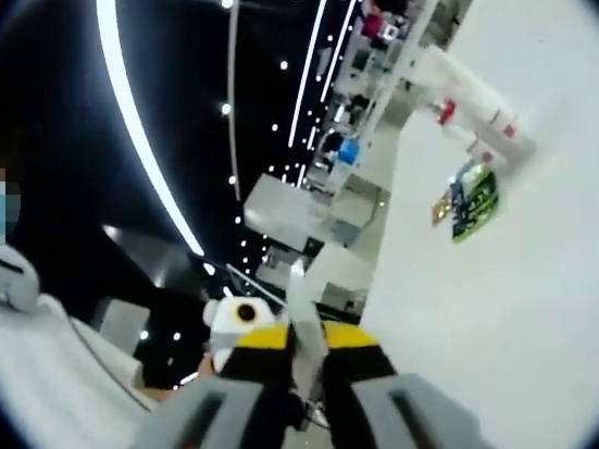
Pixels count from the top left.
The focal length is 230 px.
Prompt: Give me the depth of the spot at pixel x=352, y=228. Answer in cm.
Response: It's about 450.2 centimetres away.

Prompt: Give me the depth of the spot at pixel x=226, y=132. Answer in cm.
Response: It's about 332.8 centimetres away.

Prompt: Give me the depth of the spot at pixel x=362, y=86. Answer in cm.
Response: It's about 450.7 centimetres away.

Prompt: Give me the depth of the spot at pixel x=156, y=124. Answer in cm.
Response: It's about 202.3 centimetres away.

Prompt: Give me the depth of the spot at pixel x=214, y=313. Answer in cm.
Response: It's about 23.7 centimetres away.

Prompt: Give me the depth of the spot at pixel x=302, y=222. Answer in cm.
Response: It's about 478.8 centimetres away.

